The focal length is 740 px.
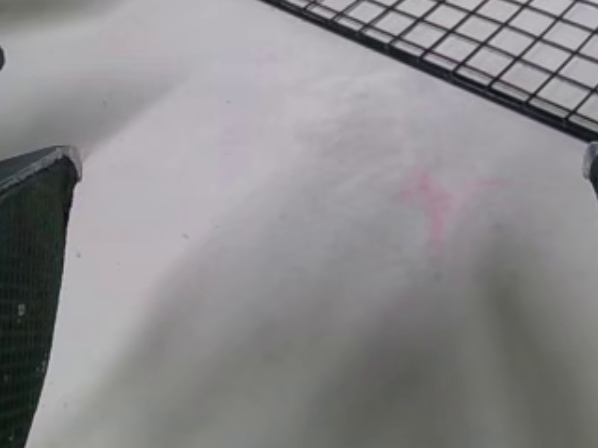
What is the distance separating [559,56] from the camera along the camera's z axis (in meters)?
0.222

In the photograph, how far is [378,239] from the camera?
0.191m

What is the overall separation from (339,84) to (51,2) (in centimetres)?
13.1

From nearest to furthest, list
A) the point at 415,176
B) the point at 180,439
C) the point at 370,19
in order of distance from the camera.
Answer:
the point at 180,439
the point at 415,176
the point at 370,19

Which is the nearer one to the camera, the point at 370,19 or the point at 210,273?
the point at 210,273

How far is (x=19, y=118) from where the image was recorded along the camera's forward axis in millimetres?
238

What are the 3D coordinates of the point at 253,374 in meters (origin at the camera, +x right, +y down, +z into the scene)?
(-0.011, 0.033, 0.171)

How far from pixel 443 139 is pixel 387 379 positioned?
0.247 feet

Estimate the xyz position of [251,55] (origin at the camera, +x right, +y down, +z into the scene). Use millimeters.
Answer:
(-16, -57, 244)

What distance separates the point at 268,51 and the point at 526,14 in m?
0.086

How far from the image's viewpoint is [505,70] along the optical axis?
22.3 cm

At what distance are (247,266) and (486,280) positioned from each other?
0.059m

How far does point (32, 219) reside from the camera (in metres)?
0.085

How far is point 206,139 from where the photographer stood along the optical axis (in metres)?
0.221

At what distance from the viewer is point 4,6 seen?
283mm

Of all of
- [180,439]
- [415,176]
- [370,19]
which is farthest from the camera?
[370,19]

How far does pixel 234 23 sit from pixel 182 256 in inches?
4.02

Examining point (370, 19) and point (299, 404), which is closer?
point (299, 404)

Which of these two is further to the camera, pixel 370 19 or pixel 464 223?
pixel 370 19

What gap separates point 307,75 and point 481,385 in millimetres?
115

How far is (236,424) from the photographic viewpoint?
16.3 cm

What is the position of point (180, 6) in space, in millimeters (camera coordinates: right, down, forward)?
(-45, -82, 268)

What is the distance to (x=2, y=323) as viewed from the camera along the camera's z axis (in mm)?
76
